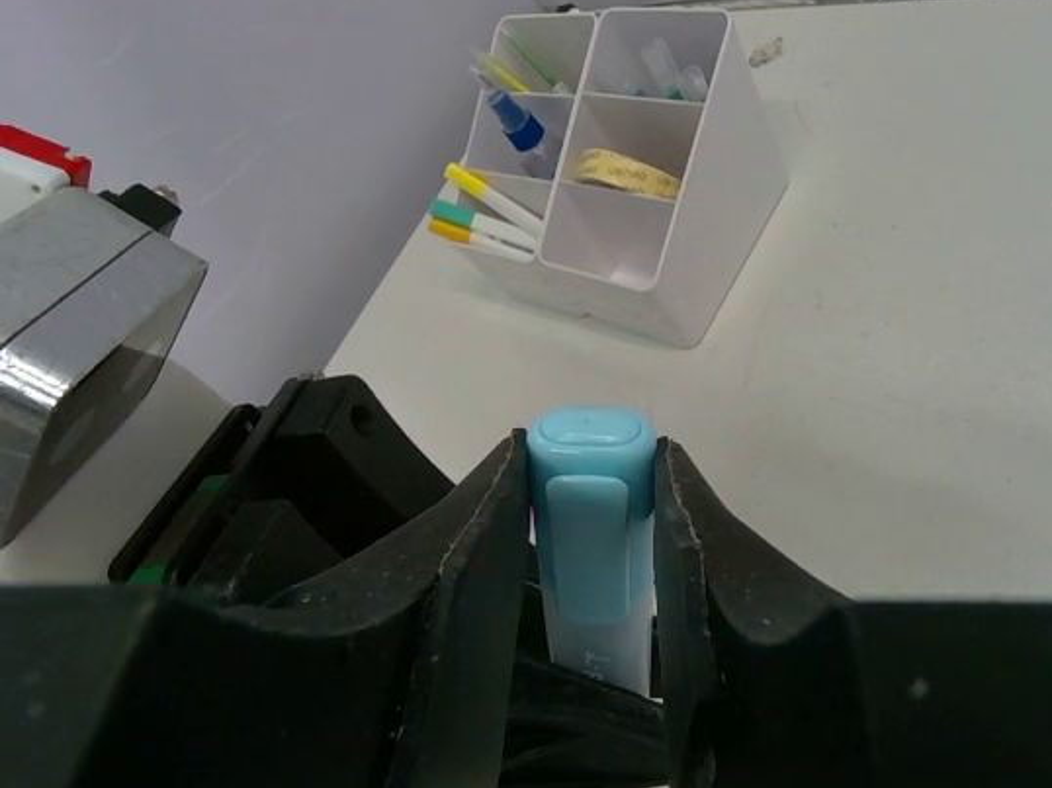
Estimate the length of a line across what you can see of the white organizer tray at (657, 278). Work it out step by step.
True span ≈ 18.8 cm
Opposite edges: (585, 315), (667, 11)
Apparent span = √((667 - 585)² + (315 - 11)²) = 315 px
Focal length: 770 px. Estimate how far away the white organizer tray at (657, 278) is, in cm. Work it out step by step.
Distance from the camera = focal length · true span / apparent span = 770 · 18.8 / 315 = 46.0 cm
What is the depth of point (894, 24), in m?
0.528
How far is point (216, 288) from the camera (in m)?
0.617
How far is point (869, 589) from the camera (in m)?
0.363
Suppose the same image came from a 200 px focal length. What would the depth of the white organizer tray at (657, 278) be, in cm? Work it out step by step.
Distance from the camera = focal length · true span / apparent span = 200 · 18.8 / 315 = 11.9 cm
